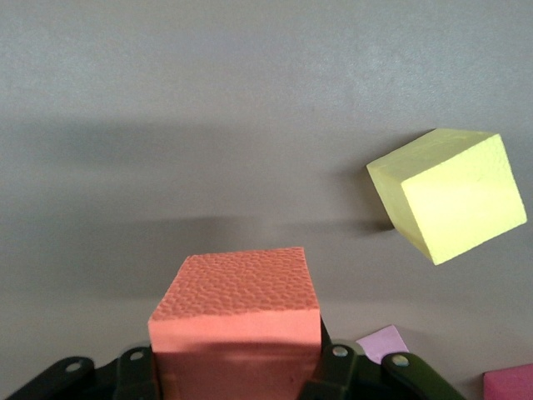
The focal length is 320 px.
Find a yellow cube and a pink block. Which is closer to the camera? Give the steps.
Yellow cube: pixel (446, 187), depth ≈ 18.2 cm
Pink block: pixel (234, 327), depth ≈ 10.9 cm
Compare the depths: 10.9 < 18.2
Closer to the camera: pink block
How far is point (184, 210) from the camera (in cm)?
24.6
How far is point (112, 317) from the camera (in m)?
0.27
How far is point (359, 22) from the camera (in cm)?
21.3
